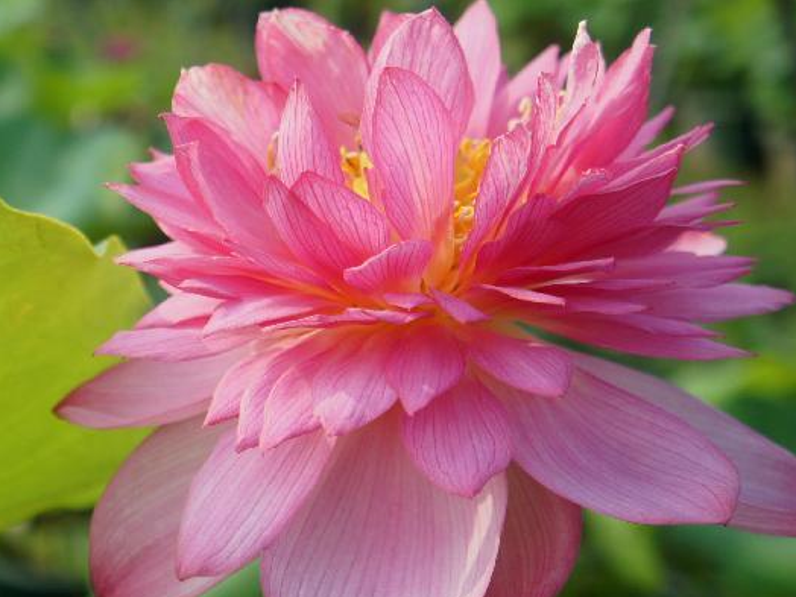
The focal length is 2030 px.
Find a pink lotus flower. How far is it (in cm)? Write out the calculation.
Pixel: (416, 341)
Edges: (94, 547), (702, 134)
Size in pixels = sqrt((702 - 94)^2 + (547 - 134)^2) = 735 px
Real size ≈ 16.9 cm
Depth = focal length * real size / size in pixels = 2030 * 16.9 / 735 = 46.7 cm
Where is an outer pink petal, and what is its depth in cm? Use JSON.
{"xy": [377, 564], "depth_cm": 45.2}
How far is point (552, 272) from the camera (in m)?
0.46
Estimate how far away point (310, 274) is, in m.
0.47
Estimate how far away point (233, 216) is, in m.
0.47
